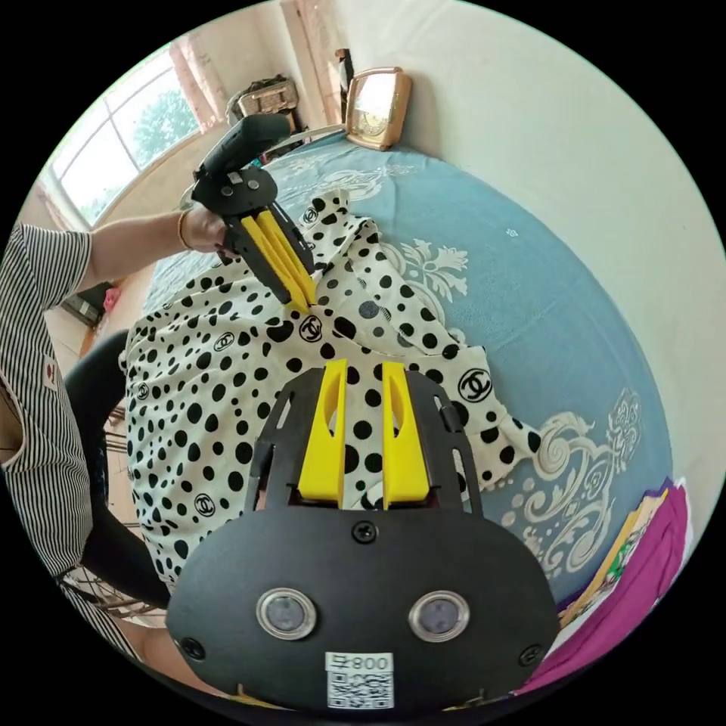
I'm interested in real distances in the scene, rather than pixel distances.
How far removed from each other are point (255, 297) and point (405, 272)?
9.46 inches

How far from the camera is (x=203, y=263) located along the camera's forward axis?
381mm

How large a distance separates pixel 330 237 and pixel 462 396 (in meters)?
0.320

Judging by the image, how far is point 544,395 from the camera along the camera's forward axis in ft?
0.662

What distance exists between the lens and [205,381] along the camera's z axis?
25.7 centimetres

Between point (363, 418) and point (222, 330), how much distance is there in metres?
0.258

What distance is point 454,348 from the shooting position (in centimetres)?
22.6

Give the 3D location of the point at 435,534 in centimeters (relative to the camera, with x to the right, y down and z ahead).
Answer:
(1.8, 4.3, 4.3)

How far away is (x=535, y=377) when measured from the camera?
0.691 ft

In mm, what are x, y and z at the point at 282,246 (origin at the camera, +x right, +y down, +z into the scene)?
(-86, -127, 190)

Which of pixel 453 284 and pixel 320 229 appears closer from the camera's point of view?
pixel 453 284

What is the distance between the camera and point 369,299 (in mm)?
278

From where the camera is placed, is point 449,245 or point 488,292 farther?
point 449,245

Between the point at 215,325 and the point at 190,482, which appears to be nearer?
the point at 190,482

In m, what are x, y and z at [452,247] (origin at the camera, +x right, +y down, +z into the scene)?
(0.143, -0.196, 0.295)

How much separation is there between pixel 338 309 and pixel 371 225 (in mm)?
172

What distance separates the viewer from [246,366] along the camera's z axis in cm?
25.8

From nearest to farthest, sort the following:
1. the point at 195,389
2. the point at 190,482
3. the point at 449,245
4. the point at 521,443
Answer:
the point at 521,443 → the point at 190,482 → the point at 195,389 → the point at 449,245

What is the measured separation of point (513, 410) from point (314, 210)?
1.418ft

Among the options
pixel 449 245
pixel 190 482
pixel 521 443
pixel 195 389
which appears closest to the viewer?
pixel 521 443

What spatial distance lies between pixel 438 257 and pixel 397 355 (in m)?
0.181

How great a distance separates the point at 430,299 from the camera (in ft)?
0.874

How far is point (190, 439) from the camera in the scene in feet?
0.736
